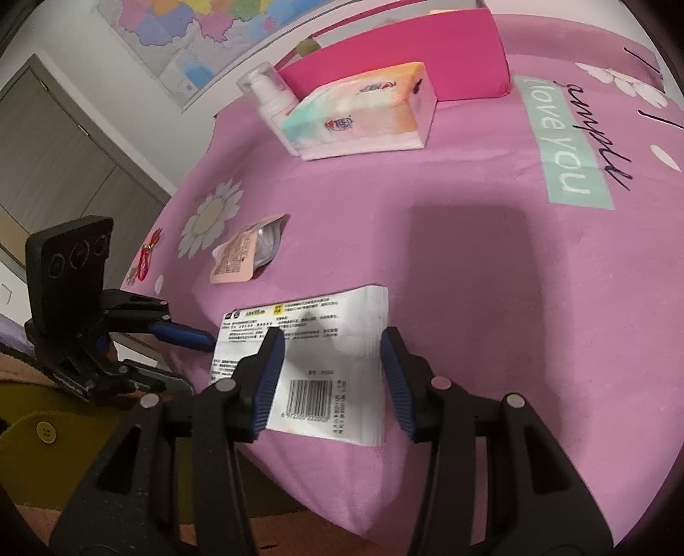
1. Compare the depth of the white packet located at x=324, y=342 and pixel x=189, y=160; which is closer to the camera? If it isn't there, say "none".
The white packet located at x=324, y=342
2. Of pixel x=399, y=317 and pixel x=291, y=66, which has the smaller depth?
Pixel x=399, y=317
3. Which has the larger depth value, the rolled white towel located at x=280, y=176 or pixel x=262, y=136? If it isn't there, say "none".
none
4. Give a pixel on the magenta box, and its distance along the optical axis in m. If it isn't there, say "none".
x=410, y=56, 0.177 m
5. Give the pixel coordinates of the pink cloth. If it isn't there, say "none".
x=491, y=265
